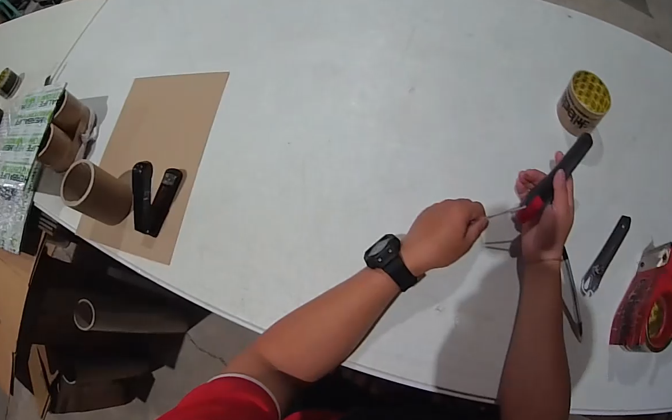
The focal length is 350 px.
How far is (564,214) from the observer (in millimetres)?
375

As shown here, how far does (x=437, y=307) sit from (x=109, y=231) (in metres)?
0.564

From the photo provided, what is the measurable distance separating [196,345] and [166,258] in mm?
882

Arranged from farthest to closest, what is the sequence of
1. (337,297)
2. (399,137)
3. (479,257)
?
(399,137) → (479,257) → (337,297)

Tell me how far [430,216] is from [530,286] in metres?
0.168

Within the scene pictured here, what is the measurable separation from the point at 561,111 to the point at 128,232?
0.772m

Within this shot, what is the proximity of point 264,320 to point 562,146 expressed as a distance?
531 millimetres

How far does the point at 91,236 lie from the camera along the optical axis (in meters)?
0.547

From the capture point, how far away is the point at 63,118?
541 millimetres

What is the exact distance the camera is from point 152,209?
0.532m

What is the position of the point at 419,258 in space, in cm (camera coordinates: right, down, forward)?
(9.5, 5.4, 38.4)

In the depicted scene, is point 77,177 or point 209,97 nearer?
point 77,177

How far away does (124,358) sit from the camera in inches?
42.34

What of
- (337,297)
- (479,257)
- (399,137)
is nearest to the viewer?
(337,297)

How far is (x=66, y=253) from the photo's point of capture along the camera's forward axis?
148.4 centimetres

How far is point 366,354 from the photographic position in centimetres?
43.8

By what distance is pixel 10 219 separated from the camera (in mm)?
597

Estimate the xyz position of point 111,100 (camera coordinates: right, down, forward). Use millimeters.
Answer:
(-508, -246, 653)

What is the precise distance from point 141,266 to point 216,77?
1.257 ft

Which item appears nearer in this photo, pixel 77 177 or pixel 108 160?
pixel 77 177

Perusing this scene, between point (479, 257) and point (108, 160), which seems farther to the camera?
point (108, 160)

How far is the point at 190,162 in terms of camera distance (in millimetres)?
561

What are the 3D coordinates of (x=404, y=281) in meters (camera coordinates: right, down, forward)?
(0.082, 0.084, 0.399)
